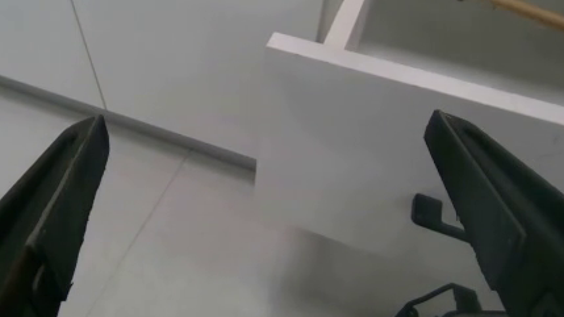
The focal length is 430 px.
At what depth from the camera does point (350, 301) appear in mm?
745

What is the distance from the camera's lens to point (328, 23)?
54.6 centimetres

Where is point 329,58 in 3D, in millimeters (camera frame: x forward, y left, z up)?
(295, -30, 67)

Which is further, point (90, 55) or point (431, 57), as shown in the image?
point (90, 55)

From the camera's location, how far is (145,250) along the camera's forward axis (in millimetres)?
764

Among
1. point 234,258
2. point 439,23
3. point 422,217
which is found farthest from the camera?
point 234,258

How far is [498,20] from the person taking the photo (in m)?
0.65

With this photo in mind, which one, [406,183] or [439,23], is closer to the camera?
[406,183]

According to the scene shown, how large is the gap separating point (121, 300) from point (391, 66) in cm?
61.3

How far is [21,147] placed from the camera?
86.5 centimetres

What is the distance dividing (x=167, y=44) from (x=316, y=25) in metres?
0.24

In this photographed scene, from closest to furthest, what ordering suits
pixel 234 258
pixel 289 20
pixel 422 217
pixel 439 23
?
pixel 422 217 → pixel 289 20 → pixel 439 23 → pixel 234 258

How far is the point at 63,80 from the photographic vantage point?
0.79 meters

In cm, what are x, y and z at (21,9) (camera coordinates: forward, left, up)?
(68.3, 43.9, 25.1)

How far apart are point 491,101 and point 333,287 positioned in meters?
0.54

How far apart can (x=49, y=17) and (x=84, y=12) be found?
3.24 inches

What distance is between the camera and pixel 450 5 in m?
0.67

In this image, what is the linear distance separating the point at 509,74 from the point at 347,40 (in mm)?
314

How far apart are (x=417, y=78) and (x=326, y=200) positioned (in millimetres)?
154

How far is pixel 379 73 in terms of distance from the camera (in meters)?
0.29

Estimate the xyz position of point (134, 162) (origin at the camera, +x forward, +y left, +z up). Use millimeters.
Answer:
(870, 304, -7)

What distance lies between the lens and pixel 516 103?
28.2cm
